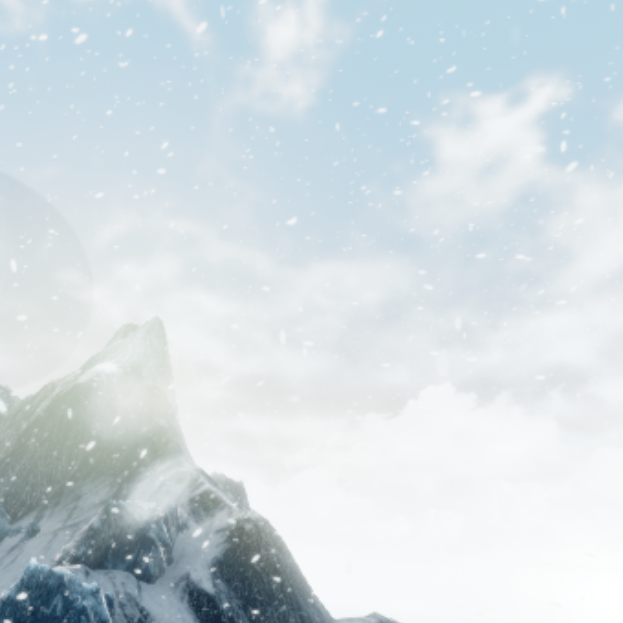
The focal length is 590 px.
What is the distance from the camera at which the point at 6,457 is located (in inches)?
1756

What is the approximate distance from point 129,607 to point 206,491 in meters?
14.9

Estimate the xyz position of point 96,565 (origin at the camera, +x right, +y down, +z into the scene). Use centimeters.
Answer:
(-1230, 1451, 3027)

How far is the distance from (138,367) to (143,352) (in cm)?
306

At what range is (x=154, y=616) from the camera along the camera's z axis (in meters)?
27.7

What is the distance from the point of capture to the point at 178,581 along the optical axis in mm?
31159

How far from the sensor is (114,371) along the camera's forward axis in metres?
58.8

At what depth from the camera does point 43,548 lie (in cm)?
3562

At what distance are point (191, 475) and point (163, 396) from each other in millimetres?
12608

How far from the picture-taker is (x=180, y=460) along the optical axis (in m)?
47.3

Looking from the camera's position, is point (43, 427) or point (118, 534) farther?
point (43, 427)

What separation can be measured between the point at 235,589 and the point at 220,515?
27.4 feet

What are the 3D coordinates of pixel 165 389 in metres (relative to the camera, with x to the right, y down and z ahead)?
(-15.71, 8.69, 60.65)

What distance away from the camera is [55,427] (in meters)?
48.4

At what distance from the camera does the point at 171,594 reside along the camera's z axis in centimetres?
3004

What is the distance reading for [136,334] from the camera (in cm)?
6516

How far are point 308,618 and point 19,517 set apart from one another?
23.2m

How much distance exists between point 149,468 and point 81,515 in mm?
6811

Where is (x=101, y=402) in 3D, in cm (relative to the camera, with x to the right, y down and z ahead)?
(-2006, 889, 5326)
